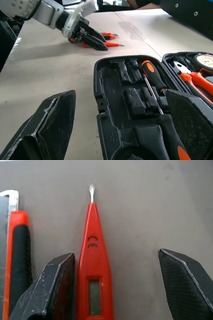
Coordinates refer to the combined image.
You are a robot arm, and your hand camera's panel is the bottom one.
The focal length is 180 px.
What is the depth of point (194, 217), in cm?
11.7
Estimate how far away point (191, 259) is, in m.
0.083
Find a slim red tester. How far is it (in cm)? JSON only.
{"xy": [93, 289], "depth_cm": 8.2}
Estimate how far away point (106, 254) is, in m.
0.098
